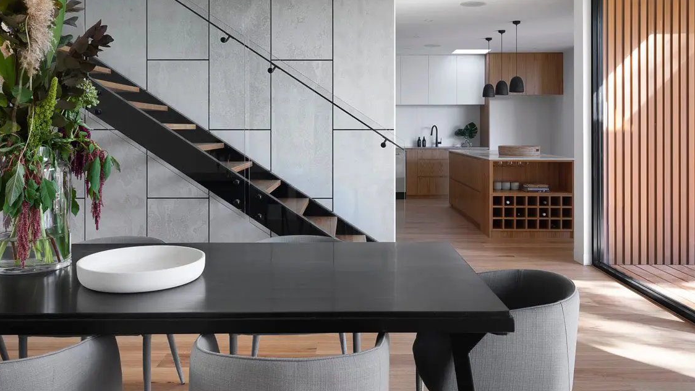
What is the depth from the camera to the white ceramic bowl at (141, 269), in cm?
192.1
